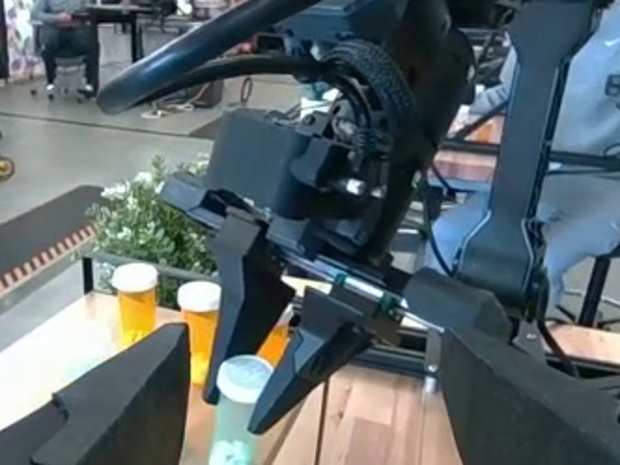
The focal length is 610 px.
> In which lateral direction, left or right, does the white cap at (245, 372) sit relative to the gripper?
Left
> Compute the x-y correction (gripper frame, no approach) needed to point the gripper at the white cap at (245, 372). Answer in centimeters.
2.3 cm to the left, 8.6 cm down
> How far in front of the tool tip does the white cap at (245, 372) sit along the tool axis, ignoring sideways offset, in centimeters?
About 13.6 cm
